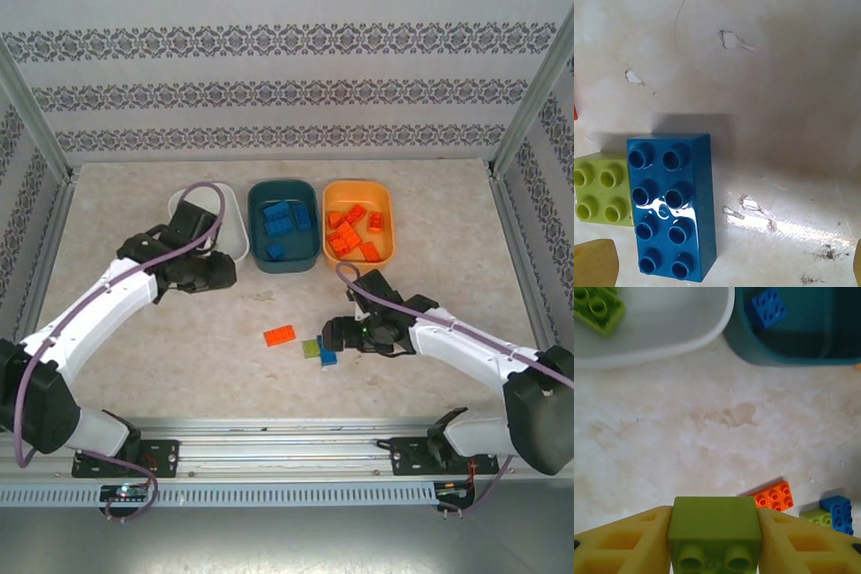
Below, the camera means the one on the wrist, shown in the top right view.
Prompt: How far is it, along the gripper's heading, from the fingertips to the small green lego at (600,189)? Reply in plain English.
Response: Around 4.2 cm forward.

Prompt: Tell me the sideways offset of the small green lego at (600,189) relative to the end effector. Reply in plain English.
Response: Roughly 6.2 cm to the left.

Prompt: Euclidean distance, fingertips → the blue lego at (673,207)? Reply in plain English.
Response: roughly 3.7 cm

